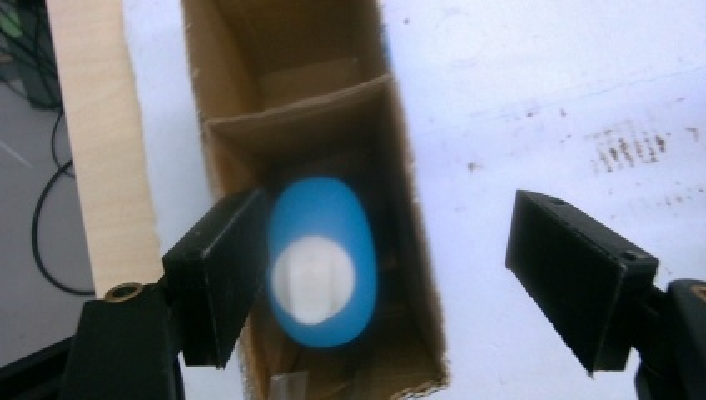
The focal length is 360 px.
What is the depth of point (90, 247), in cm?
35.9
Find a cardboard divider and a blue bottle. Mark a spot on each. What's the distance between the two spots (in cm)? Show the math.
Cardboard divider: pixel (300, 104), depth ≈ 18.3 cm
Blue bottle: pixel (322, 257), depth ≈ 14.2 cm
Difference across the image ≈ 7.3 cm
Depth difference = 18.3 − 14.2 = 4.1 cm
Total distance = √(difference across the image² + depth difference²) = √(7.3² + 4.1²) = 8.4 cm
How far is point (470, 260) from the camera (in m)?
0.332
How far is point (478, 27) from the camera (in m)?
0.350
